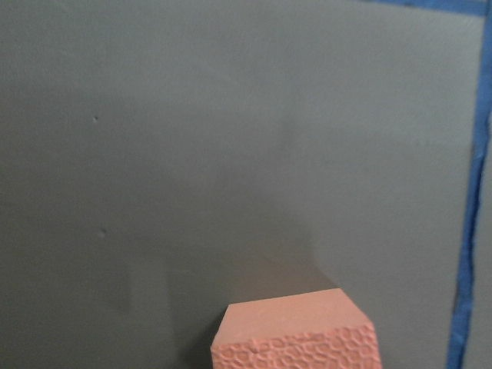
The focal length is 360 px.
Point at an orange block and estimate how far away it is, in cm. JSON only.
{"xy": [317, 330], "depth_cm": 13.1}
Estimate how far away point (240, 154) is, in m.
0.193
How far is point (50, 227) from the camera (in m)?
0.194
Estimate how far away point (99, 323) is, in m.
0.189
